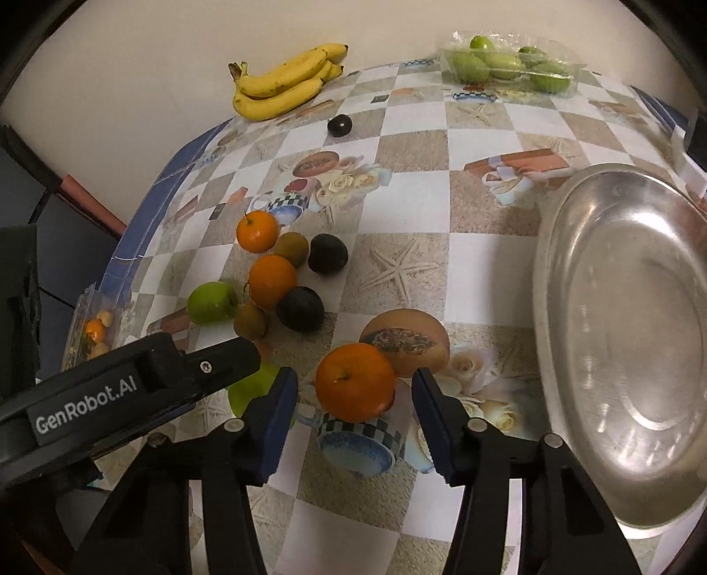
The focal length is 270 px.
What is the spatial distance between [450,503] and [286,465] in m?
0.099

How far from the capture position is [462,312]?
5.69 inches

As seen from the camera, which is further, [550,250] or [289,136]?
[289,136]

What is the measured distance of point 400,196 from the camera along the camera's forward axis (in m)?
0.192

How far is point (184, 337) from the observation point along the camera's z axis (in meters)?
0.224

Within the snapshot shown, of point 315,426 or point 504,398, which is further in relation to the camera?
point 315,426

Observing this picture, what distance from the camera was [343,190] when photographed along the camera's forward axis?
0.707 ft

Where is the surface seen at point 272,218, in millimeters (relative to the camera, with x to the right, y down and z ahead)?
(-66, -71, 211)

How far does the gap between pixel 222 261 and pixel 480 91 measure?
1.131 feet

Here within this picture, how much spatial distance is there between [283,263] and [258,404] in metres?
0.105

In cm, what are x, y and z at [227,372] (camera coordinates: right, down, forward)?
(-5.4, 3.0, 10.7)

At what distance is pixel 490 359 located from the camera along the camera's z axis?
0.129 m

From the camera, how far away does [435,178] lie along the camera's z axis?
0.613ft

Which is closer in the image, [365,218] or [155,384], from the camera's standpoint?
[155,384]

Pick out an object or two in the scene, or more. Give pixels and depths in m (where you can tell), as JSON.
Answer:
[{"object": "orange", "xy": [356, 383], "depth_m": 0.118}, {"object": "large oval metal dish", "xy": [619, 345]}]

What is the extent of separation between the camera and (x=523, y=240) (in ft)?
0.474

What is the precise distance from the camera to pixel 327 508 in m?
0.125

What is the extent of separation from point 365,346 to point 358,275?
62 millimetres
